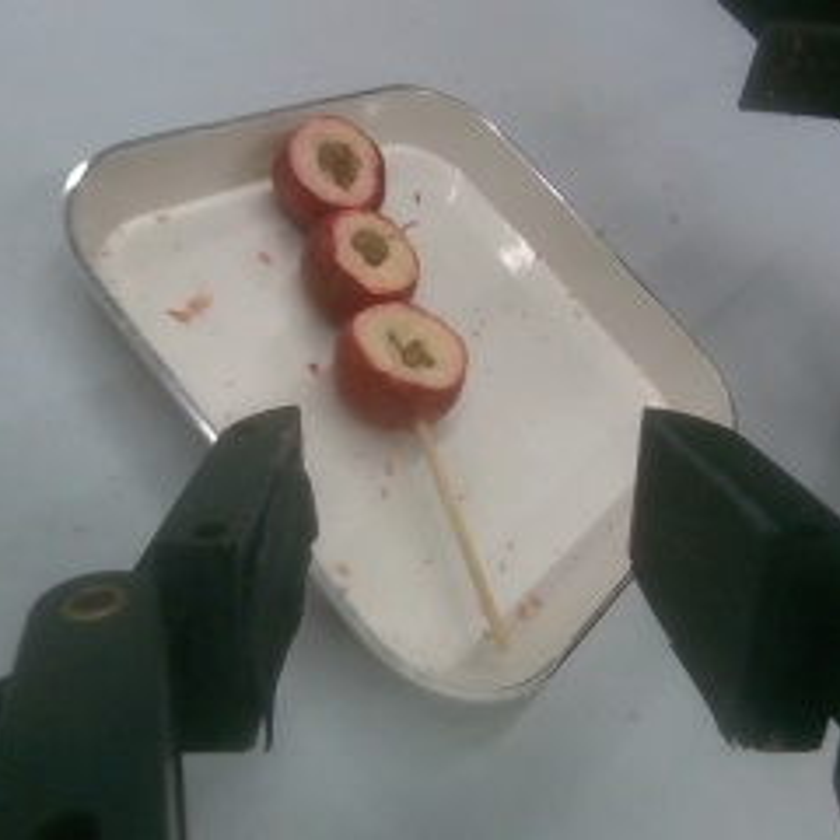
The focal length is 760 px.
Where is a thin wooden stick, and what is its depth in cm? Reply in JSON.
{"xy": [425, 428], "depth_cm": 17.8}
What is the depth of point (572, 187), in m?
0.285
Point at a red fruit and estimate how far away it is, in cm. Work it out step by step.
Pixel: (330, 162)
Edge pixels: (275, 180), (380, 153)
Apparent span = √((380 − 275)² + (180 − 153)²) = 108 px
Real span ≈ 2.9 cm
Depth = focal length × real span / apparent span = 760 × 2.9 / 108 = 20.4 cm
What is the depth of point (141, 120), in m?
0.208
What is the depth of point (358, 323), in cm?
17.2
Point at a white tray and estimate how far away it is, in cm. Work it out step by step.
Pixel: (187, 243)
Edge pixels: (233, 123), (611, 595)
Apparent span = √((611 − 233)² + (595 − 123)²) = 605 px
Real span ≈ 15.2 cm
Depth = focal length × real span / apparent span = 760 × 15.2 / 605 = 19.1 cm
